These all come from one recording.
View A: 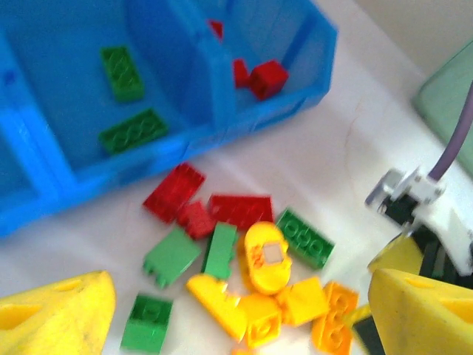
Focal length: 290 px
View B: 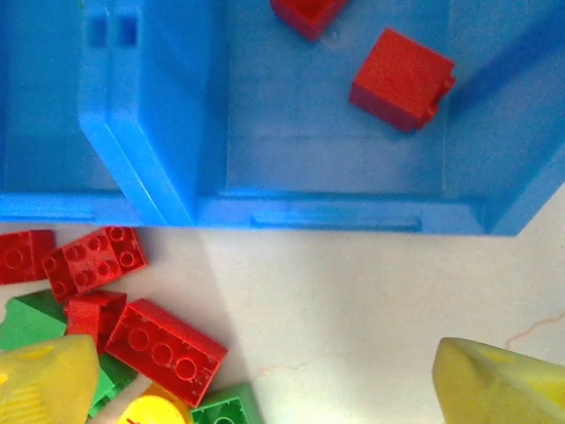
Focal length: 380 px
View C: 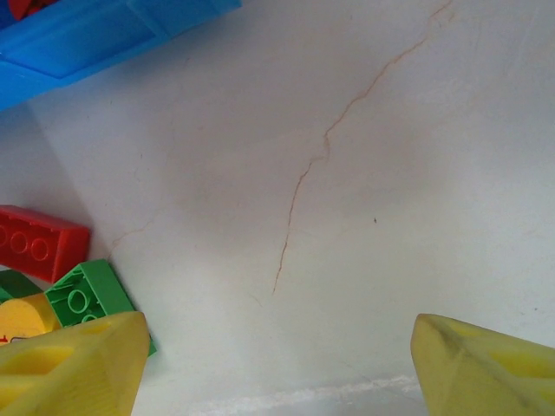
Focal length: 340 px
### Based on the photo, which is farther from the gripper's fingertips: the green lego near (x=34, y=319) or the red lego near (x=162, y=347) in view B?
the green lego

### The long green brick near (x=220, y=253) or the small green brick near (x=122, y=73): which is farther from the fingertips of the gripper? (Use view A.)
the small green brick

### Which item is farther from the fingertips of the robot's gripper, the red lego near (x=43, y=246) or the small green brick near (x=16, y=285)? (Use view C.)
the small green brick

